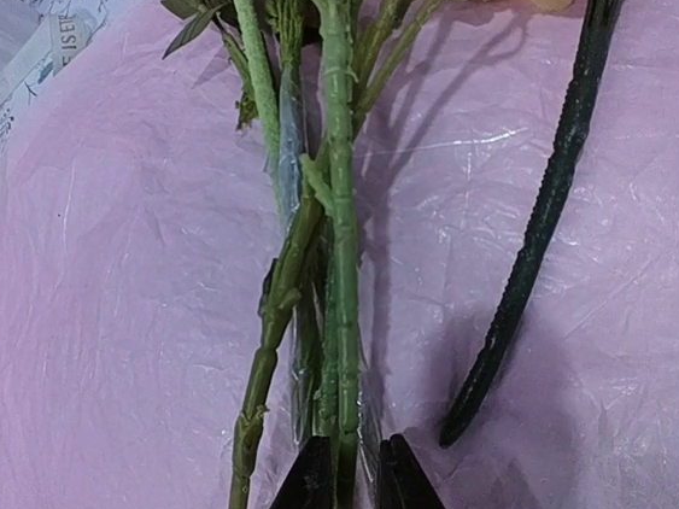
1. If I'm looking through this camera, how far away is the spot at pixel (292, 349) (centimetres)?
The camera is 11.7 centimetres from the spot at pixel (292, 349).
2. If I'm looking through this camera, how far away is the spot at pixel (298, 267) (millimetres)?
Around 100 millimetres.
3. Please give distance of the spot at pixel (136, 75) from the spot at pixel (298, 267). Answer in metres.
roughly 0.150 metres
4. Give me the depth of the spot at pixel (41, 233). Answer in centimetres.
I'd estimate 18.6 centimetres.
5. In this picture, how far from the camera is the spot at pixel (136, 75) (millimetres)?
175 millimetres from the camera.
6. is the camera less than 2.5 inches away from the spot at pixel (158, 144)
no
